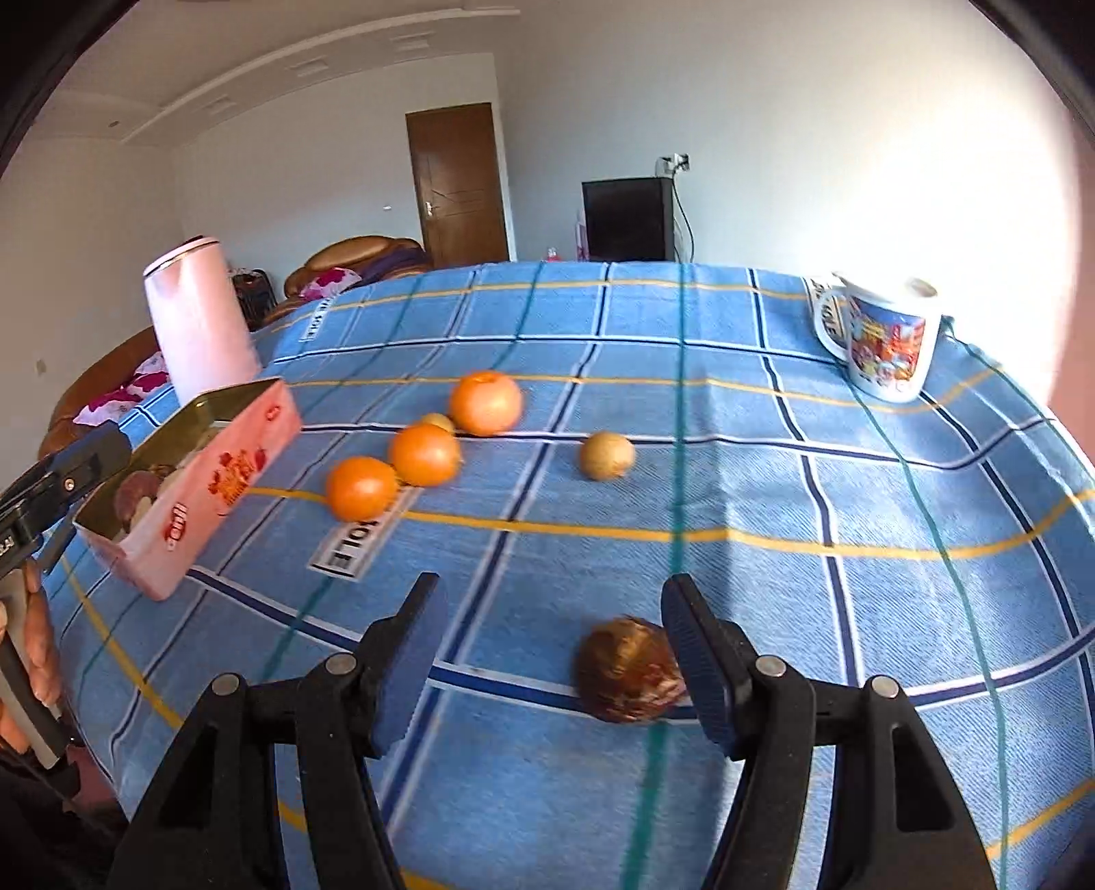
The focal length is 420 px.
Query: After turning the image 90 degrees clockwise, is the printed mug at [883, 328] below or above the small brown fruit at [606, 455]? Answer in JSON.
Result: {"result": "below"}
Query: If the dark brown wrinkled fruit at [629, 678] is ranked as less distant from the camera than the small brown fruit at [606, 455], is that ranking wrong or correct? Answer in JSON.
Result: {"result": "correct"}
Query: Explaining to a person looking back at the camera: is the orange at [363, 486] on their right or left relative to the dark brown wrinkled fruit at [629, 678]? Answer in JSON.
Result: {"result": "right"}
Query: If a flashlight at the dark brown wrinkled fruit at [629, 678] were aimed straight at the orange at [363, 486], which way across the photo would its beam point, right or left? Answer in JSON.
Result: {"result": "left"}
Query: In which direction, right or left, would the box at [260, 418] travel across the frame if it were taken away from the middle? Answer in JSON.
Result: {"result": "left"}
